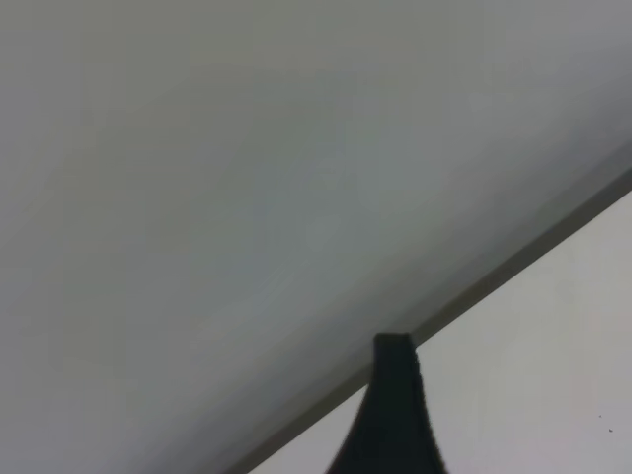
In the comparison between the spot at (193, 53) and the spot at (287, 128), the closer to the camera is the spot at (193, 53).
Between the spot at (309, 216) and the spot at (24, 43), the greater distance from the camera belongs to the spot at (309, 216).
Of the spot at (266, 112) and the spot at (508, 263), the camera is farther from the spot at (508, 263).
The real-world distance between the spot at (193, 53) and the spot at (24, 43) is approximately 3.1 in.
The distance of the spot at (266, 112) from the spot at (508, 263) is about 11.7 in.
